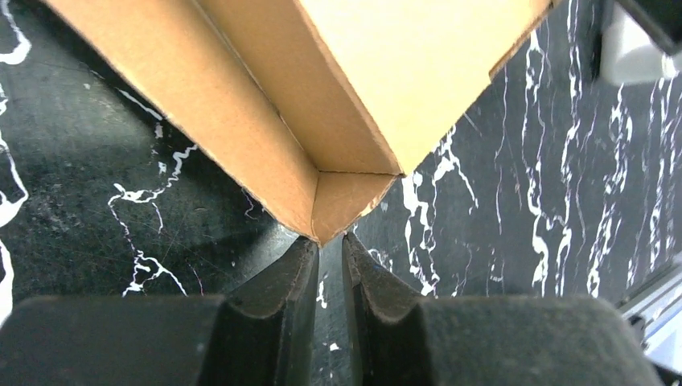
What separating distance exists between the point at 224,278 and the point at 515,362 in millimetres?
152

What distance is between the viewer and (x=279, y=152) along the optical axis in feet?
0.52

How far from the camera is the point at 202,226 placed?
0.510 ft

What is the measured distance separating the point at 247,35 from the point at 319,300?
136 millimetres

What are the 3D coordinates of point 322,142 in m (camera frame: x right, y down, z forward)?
(-0.005, -0.023, 0.151)

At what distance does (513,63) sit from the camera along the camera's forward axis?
252mm

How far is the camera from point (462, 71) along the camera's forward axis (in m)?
0.14

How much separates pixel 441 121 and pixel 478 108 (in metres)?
0.12

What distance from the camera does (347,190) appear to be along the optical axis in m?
0.15

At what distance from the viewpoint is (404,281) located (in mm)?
224

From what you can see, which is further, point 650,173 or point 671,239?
point 671,239

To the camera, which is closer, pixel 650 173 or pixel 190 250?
pixel 190 250

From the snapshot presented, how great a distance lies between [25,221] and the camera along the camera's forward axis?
12.4 centimetres

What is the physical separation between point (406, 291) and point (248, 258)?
0.336 ft

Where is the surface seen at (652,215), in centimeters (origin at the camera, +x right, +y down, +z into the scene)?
(39.9, 2.4, 43.0)

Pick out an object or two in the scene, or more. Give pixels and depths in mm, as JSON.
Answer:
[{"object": "box", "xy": [419, 73], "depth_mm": 127}]

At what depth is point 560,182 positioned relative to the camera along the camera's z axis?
0.31 m

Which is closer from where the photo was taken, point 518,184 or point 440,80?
point 440,80
